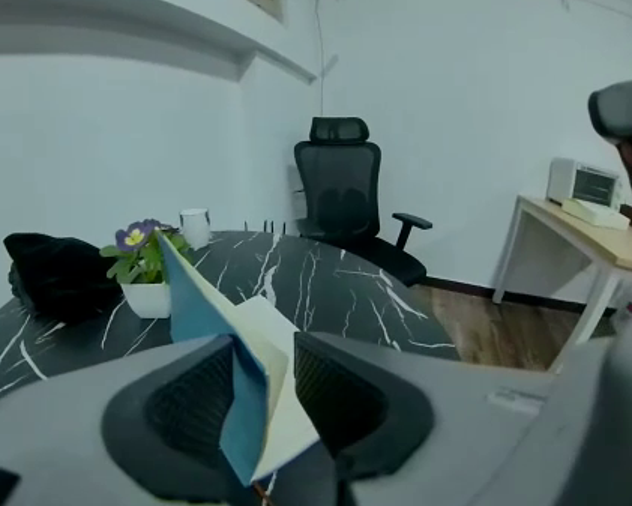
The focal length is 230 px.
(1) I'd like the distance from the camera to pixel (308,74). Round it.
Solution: 1.2 m.
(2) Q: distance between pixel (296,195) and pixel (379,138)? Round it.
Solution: 0.7 m.
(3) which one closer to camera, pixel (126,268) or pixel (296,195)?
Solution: Pixel (126,268).
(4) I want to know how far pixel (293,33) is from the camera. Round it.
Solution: 1.0 m.
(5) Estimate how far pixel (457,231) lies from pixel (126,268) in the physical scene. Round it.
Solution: 1.8 m.
